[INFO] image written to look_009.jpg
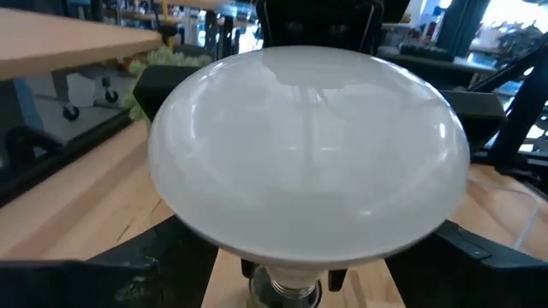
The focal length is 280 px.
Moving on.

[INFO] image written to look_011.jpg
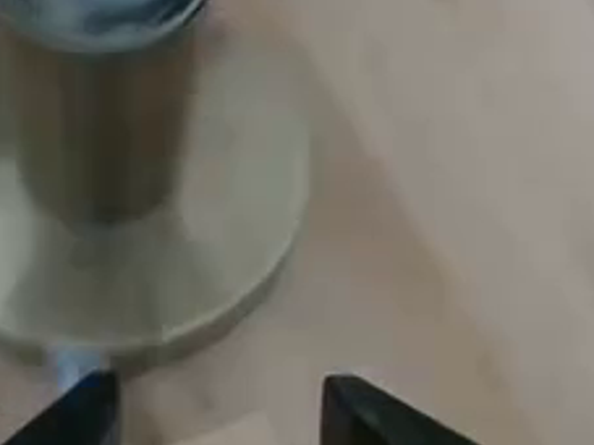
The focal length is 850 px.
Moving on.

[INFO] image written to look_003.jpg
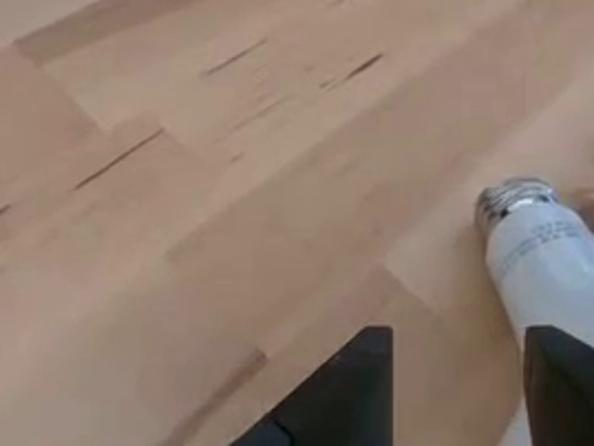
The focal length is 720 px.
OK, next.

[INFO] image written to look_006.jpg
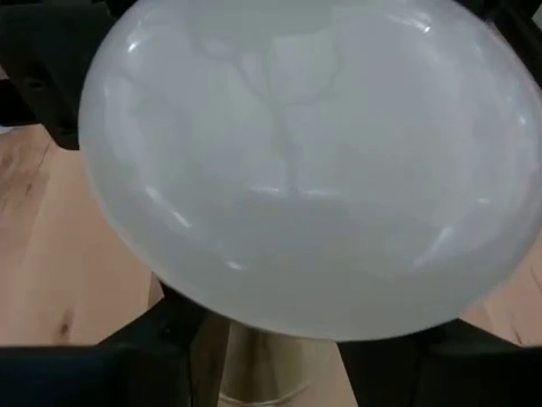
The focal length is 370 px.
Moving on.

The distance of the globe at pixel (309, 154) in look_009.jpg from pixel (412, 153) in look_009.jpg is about 1.0 in.
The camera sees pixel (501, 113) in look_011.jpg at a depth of 8.4 in.
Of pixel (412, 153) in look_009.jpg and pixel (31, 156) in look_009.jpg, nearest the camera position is pixel (412, 153) in look_009.jpg.
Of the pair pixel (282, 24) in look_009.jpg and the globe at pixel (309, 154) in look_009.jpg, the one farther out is pixel (282, 24) in look_009.jpg.
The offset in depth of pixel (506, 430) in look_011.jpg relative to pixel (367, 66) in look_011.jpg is -1.7 in.
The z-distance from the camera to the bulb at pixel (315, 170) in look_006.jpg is 2.5 in.
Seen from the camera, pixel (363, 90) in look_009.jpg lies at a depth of 3.1 in.
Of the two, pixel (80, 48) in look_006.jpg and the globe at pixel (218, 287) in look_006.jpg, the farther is pixel (80, 48) in look_006.jpg.
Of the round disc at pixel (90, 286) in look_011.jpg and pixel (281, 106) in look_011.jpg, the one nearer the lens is the round disc at pixel (90, 286) in look_011.jpg.
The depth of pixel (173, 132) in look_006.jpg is 2.6 in.
